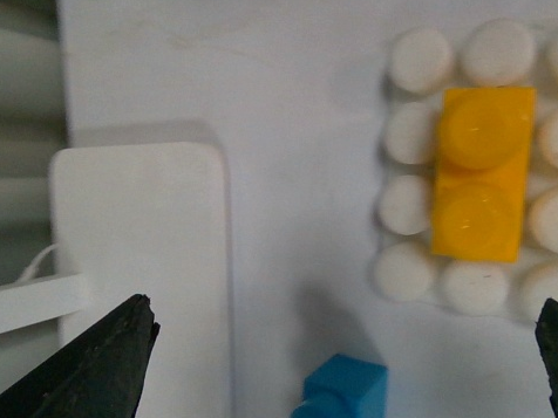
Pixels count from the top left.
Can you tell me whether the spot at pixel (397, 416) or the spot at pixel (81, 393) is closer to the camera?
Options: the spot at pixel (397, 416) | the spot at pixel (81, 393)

the spot at pixel (81, 393)

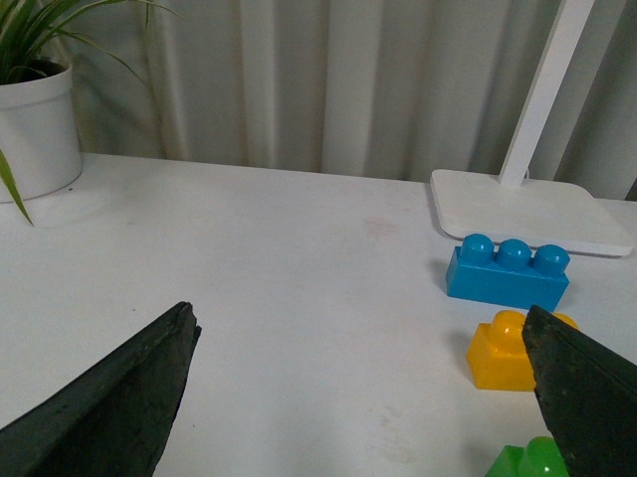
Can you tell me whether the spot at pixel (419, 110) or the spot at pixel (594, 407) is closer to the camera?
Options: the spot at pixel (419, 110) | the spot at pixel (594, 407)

the spot at pixel (594, 407)

